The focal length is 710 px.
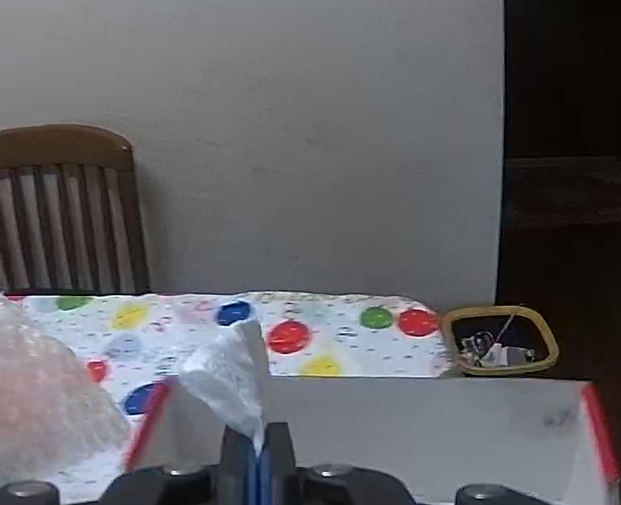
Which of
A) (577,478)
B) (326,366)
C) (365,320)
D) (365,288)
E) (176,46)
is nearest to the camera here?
(577,478)

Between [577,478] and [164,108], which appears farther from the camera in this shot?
[164,108]

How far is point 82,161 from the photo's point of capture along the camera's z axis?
1305mm

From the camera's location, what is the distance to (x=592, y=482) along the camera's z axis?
379 mm

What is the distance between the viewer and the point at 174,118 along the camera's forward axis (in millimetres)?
1352

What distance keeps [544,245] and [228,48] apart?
59.59 inches

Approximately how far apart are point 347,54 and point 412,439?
3.271 ft

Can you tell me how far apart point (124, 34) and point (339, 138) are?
465mm

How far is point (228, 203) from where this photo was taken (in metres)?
1.44

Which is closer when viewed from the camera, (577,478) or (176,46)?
(577,478)

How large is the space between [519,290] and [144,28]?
140.6 cm

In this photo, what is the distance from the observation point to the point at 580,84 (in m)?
2.90

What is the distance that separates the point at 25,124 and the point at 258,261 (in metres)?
0.57

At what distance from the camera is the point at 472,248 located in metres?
1.50

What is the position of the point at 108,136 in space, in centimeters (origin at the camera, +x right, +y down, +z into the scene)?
(-37.3, -21.8, 126.7)

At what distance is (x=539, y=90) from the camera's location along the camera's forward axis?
290.0 cm

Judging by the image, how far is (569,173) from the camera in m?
2.93

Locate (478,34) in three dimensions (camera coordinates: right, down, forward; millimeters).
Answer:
(329, -421, 1301)

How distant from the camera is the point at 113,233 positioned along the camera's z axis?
4.551ft

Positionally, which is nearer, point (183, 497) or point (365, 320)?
point (183, 497)

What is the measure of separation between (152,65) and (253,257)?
45.3 centimetres

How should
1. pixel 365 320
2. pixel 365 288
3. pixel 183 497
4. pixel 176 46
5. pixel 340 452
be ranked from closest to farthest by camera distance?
1. pixel 183 497
2. pixel 340 452
3. pixel 365 320
4. pixel 176 46
5. pixel 365 288

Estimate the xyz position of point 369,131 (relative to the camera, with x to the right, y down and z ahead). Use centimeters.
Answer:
(11.7, -23.8, 138.2)
